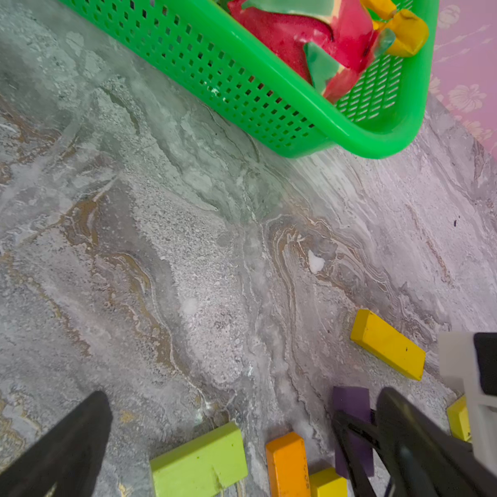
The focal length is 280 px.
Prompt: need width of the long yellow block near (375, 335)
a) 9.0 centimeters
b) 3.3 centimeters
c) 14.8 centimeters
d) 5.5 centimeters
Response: b

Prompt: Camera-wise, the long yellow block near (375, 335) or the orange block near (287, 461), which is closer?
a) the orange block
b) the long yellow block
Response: a

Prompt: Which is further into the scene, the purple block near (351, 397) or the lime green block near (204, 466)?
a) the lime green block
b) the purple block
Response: b

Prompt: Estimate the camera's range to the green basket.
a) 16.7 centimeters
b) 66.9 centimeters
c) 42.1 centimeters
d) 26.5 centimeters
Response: a

